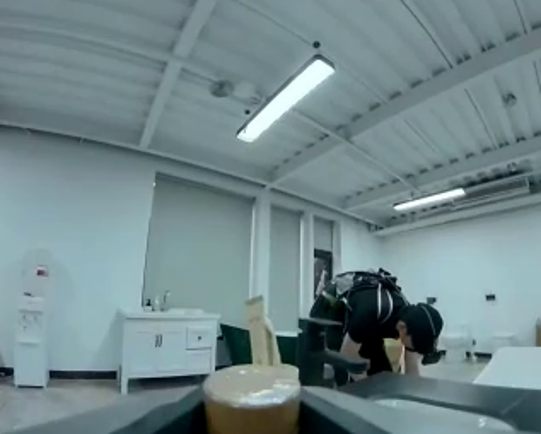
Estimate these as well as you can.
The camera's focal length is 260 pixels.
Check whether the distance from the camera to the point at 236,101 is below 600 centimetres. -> Yep.
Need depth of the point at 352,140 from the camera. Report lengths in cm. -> Around 278.0 centimetres.
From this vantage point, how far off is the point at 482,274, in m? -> Around 3.695 metres.
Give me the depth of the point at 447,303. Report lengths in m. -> Around 4.036 metres.
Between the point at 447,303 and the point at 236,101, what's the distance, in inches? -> Around 183.1 inches.
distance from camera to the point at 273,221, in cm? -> Around 399.5 centimetres.
